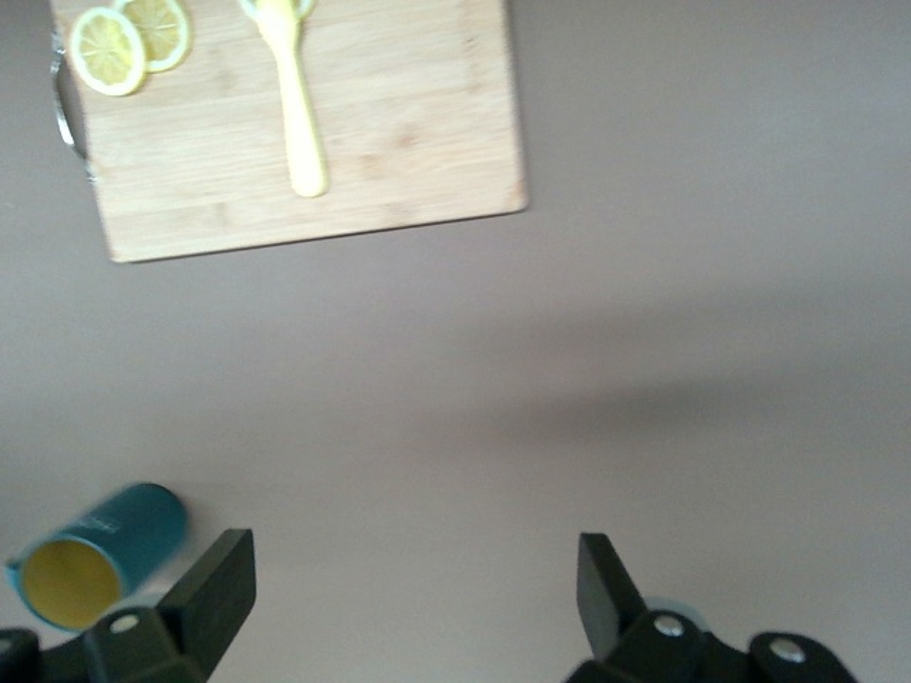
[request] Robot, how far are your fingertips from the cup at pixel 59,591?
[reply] 43.8 centimetres.
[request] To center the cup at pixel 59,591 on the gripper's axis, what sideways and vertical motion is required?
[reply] 30.8 centimetres left, 17.0 centimetres down.
